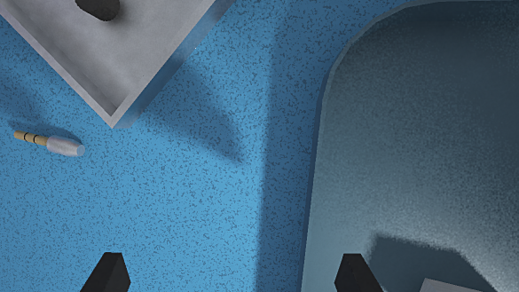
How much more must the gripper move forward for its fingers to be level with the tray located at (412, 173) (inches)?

about 2.1 inches

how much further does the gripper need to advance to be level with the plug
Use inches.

about 3.5 inches

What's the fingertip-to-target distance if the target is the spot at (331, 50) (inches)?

about 5.1 inches

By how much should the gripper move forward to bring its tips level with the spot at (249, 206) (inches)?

about 2.5 inches

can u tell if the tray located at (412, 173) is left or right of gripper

right

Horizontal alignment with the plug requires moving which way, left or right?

left

